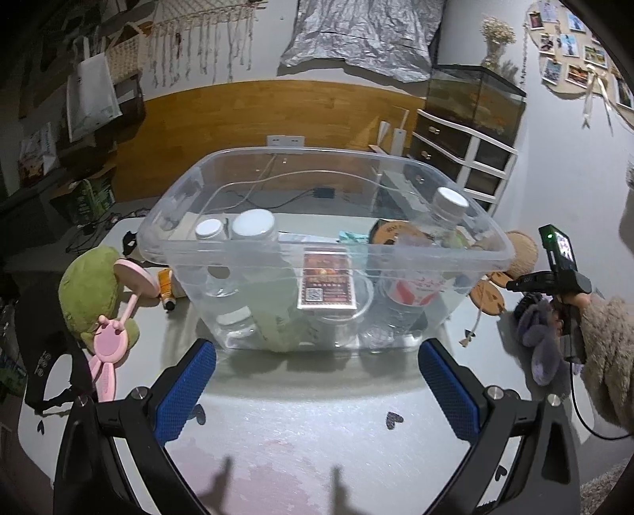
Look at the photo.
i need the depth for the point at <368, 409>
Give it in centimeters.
27.4 cm.
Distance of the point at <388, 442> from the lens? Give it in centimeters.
24.0 cm.
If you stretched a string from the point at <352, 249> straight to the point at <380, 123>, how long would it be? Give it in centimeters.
102.7 cm.
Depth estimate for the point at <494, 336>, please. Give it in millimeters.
357 mm.
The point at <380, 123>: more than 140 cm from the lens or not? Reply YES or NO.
NO.
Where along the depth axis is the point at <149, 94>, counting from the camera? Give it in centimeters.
71.9 cm.
